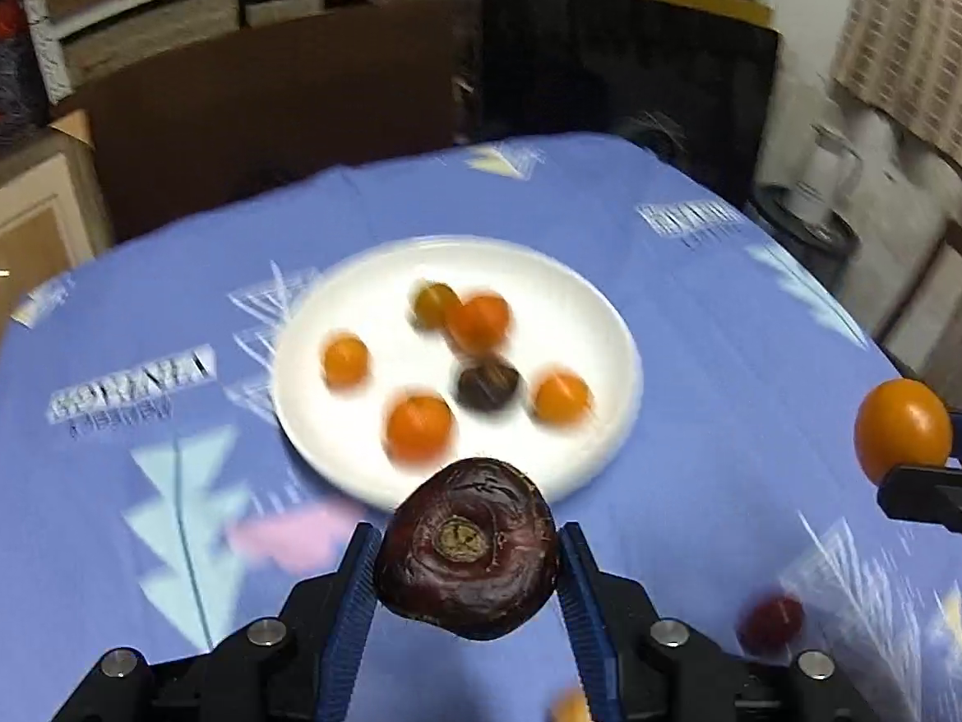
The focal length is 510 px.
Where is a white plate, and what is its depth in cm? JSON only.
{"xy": [566, 322], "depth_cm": 38.9}
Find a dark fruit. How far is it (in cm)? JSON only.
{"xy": [470, 556], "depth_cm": 10.4}
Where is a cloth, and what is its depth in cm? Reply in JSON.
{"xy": [141, 504], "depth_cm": 29.3}
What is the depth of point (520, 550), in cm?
10.5
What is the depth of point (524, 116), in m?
1.020
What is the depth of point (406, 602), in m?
0.103
